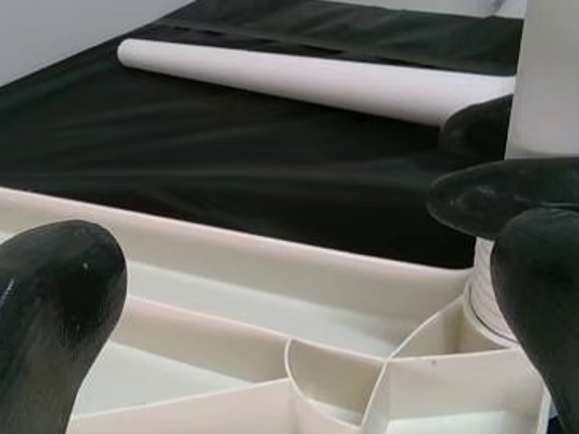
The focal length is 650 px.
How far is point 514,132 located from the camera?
206 millimetres

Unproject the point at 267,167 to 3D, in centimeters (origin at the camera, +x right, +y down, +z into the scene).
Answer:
(-1.4, -3.2, 40.8)

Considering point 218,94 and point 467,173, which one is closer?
point 467,173

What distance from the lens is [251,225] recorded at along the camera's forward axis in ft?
1.17

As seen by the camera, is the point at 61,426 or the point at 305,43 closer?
the point at 61,426

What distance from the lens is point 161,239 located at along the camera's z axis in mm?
309

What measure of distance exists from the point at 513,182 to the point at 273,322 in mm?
127

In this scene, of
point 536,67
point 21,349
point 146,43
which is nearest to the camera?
point 21,349

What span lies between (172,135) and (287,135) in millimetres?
82

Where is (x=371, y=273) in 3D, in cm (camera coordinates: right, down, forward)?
(3.4, 2.3, 27.6)

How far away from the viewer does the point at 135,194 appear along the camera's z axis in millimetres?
391

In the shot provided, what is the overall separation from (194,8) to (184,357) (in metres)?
0.54

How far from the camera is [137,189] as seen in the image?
1.295 ft

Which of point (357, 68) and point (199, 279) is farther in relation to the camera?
point (357, 68)

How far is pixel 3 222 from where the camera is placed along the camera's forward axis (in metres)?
0.34

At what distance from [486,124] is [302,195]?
16.1 centimetres

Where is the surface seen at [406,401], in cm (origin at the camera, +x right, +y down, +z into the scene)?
(4.1, 6.5, 23.6)

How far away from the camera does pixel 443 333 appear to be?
0.827ft

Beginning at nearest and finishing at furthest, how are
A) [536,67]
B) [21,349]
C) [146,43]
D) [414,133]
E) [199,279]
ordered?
[21,349]
[536,67]
[199,279]
[414,133]
[146,43]

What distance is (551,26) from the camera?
0.18 meters

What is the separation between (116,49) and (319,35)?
192 mm

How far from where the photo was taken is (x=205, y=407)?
24.4 cm

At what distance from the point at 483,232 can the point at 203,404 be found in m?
0.12
